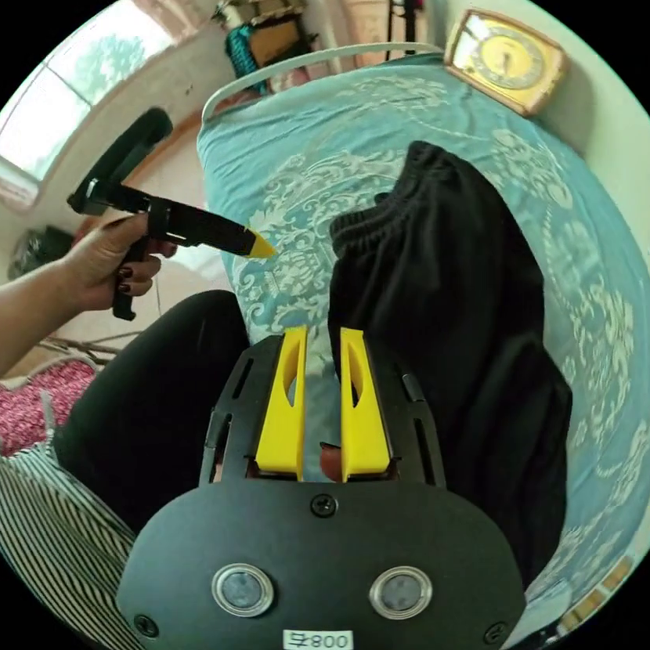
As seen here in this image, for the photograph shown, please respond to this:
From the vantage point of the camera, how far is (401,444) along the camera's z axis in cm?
6.3

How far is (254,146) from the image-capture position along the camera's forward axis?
383mm

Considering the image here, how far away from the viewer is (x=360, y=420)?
0.071 m

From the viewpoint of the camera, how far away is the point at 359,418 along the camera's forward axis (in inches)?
2.82

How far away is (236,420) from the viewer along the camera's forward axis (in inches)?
2.70

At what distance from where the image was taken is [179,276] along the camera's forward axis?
1.056 m

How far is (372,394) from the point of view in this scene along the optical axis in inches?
3.16

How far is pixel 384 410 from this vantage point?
7.4cm

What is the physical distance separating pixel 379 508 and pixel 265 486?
0.029 meters

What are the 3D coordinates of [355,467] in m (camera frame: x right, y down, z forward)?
(0.009, 0.042, 0.058)

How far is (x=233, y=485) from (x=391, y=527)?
41 millimetres

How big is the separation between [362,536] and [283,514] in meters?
0.019

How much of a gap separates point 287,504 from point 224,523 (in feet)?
0.055

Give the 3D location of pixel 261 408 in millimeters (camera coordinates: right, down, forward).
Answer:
(-23, 30, 73)

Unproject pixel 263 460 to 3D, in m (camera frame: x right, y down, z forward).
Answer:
(-0.019, 0.041, 0.058)

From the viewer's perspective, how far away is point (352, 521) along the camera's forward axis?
0.127 ft

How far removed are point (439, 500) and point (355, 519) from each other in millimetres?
23
